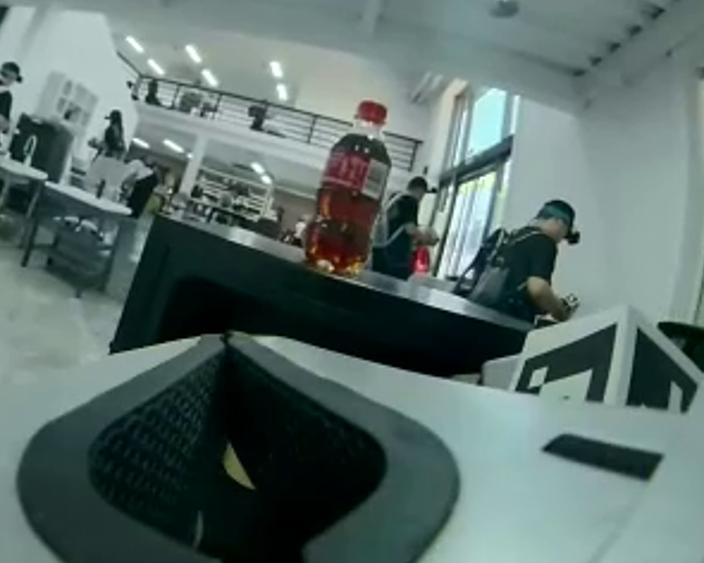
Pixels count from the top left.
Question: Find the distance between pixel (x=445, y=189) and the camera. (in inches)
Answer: I'd estimate 225.9 in.

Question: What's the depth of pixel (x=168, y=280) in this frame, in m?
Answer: Its depth is about 0.244 m.

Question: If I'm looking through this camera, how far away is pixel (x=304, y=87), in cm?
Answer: The depth is 419.7 cm.

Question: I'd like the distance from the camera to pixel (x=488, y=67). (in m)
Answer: It's 2.686 m away.

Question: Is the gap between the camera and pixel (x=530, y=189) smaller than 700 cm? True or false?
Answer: true

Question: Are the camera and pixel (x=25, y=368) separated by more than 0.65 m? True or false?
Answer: true

